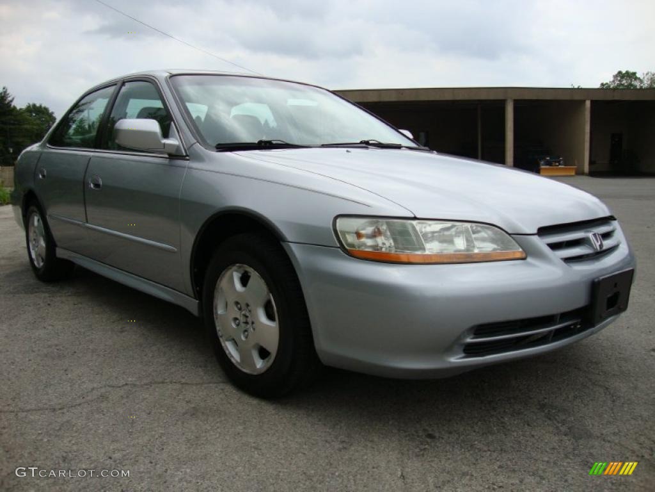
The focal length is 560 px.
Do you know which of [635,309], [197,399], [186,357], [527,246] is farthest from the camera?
[635,309]

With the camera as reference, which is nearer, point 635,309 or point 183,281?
point 183,281

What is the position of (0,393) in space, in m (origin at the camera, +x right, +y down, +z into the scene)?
(-1.49, 0.67, 2.57)

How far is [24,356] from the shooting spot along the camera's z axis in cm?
303

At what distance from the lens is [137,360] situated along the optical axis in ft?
9.73

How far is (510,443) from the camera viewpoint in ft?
6.87

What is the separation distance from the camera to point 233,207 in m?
2.44

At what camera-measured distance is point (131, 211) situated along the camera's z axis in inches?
124

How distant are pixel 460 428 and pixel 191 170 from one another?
66.5 inches

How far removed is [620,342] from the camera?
123 inches

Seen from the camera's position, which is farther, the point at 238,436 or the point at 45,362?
the point at 45,362

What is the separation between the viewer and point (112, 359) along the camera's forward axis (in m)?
2.99

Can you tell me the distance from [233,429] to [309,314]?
553mm

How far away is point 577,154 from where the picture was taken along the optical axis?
2867cm

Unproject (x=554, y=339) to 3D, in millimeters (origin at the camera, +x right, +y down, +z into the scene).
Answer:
(875, 359, 2176)

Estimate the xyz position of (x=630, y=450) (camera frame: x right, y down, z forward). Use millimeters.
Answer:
(1090, 733, 2029)

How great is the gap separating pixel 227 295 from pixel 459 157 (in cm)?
170

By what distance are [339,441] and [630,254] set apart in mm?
1611

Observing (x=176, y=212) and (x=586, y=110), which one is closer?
(x=176, y=212)

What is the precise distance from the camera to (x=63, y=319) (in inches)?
144

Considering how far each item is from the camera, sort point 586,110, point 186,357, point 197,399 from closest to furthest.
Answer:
point 197,399, point 186,357, point 586,110

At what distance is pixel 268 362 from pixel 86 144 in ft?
7.78

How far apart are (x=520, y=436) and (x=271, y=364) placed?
3.33 ft
